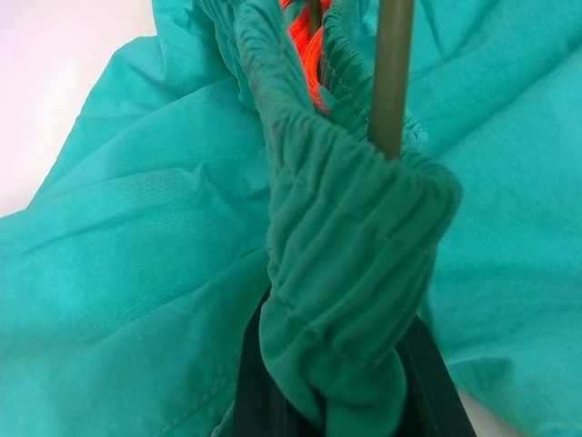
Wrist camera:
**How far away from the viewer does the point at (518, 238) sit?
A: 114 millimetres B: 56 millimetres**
A

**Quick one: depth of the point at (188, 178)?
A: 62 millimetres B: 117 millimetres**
B

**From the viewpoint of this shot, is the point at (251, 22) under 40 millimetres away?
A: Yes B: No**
B

